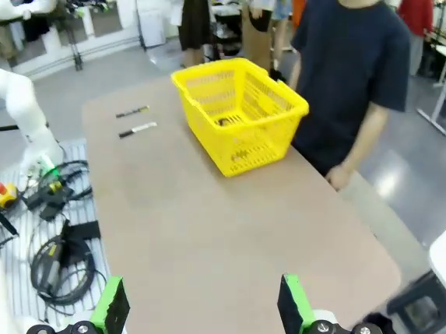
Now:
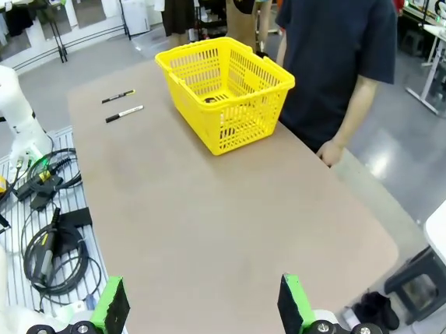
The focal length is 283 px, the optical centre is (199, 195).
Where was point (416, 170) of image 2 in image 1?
[424, 193]
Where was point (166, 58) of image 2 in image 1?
[182, 78]
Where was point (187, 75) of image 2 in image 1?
[202, 96]
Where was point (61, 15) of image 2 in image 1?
[78, 24]
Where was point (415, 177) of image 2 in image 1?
[423, 200]
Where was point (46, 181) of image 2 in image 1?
[56, 192]
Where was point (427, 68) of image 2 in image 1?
[439, 89]
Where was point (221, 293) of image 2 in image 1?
[226, 314]
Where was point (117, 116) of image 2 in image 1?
[131, 131]
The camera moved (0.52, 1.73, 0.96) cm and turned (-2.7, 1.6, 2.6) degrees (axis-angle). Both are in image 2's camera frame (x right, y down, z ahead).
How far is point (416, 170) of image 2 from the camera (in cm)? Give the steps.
In image 1: (424, 193)
Lens distortion: too large to triangulate
Estimated depth ≈ 181.0 cm
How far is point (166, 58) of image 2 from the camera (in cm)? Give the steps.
In image 1: (182, 78)
Lens distortion: too large to triangulate
Estimated depth ≈ 77.5 cm
